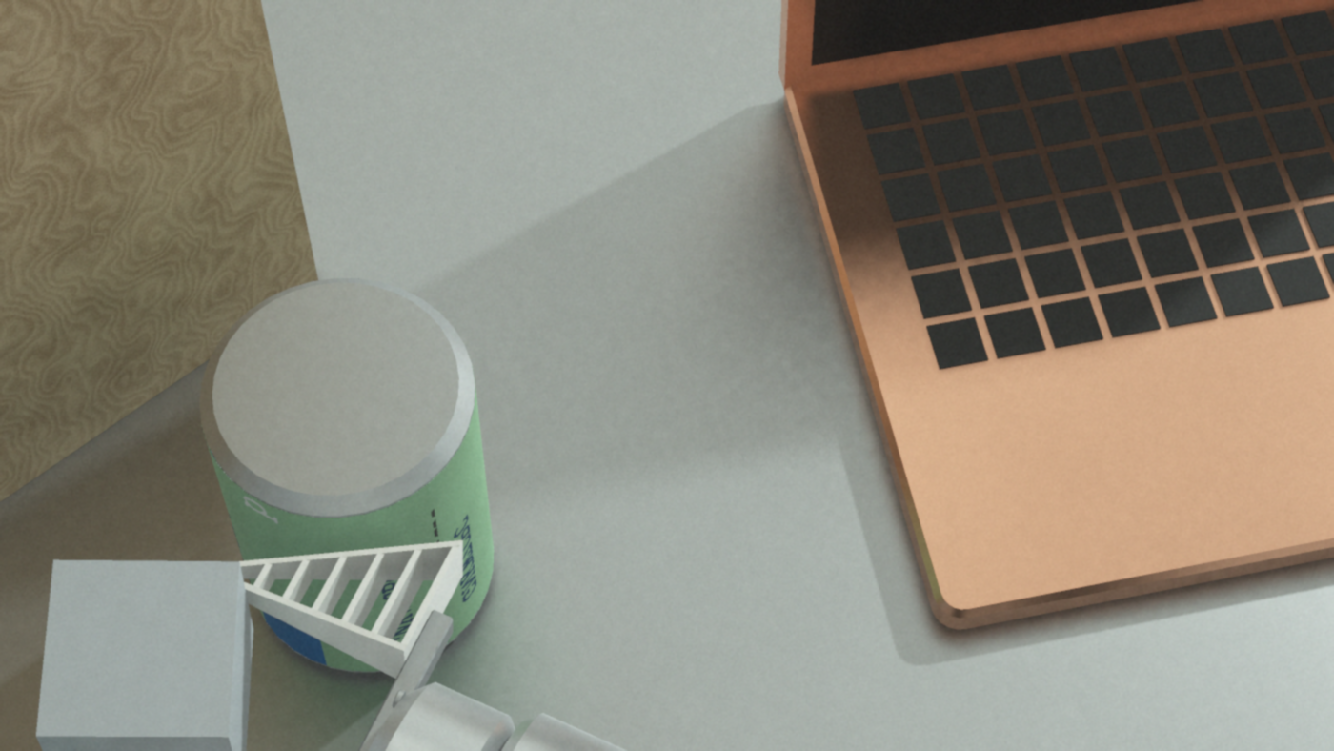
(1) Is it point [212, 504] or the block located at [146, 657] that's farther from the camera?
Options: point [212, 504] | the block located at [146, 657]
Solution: point [212, 504]
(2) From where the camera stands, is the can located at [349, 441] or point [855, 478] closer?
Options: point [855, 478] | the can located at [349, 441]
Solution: the can located at [349, 441]
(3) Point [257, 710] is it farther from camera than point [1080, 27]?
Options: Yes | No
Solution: No
